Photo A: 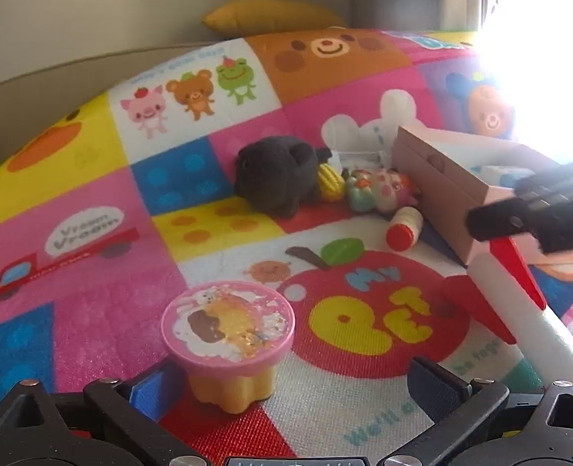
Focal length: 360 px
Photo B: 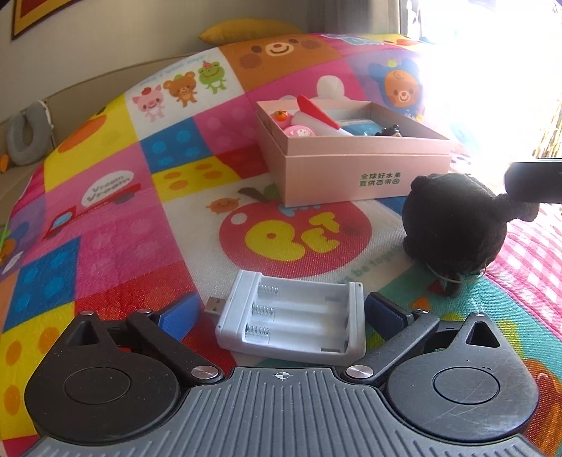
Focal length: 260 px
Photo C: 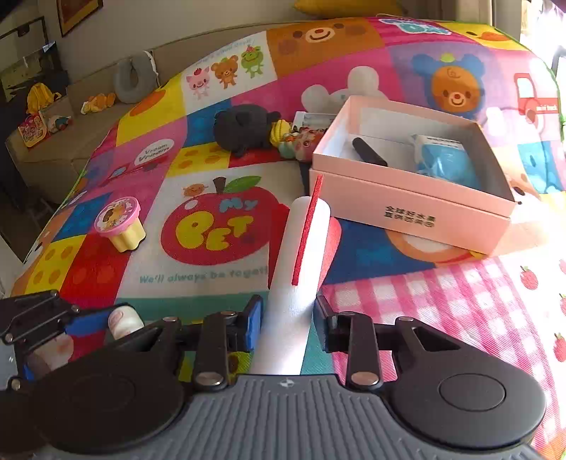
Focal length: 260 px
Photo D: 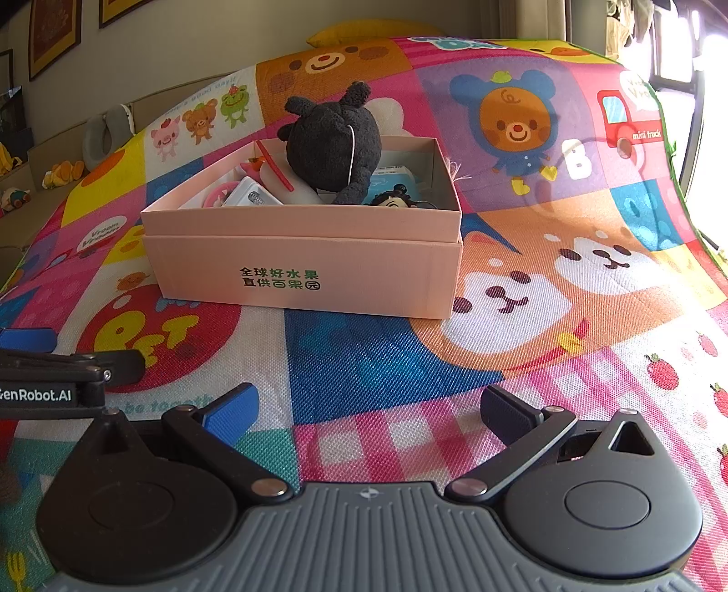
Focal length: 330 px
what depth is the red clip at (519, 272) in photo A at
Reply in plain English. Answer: The red clip at (519, 272) in photo A sits about 7.3 inches away.
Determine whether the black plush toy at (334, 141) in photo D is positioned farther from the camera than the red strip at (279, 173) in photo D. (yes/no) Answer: No.
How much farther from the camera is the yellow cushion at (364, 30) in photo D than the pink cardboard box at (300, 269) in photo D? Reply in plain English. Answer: Around 21.2 inches deeper.
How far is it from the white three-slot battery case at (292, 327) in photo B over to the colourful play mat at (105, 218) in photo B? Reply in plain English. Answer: That's roughly 9.3 inches.
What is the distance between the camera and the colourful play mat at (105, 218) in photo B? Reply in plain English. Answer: Estimated at 9.5 inches.
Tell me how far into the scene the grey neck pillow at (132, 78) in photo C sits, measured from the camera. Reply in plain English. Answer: About 42.3 inches.
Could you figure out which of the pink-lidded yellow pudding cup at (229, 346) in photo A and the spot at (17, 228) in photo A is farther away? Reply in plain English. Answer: I'd go with the spot at (17, 228) in photo A.
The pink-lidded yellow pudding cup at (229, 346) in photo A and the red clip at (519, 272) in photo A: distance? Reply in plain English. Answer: Somewhere around 6.8 inches.
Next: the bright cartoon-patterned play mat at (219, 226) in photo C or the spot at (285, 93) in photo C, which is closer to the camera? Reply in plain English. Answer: The bright cartoon-patterned play mat at (219, 226) in photo C is nearer.
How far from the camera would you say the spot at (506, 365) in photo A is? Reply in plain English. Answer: The depth is 6.8 inches.
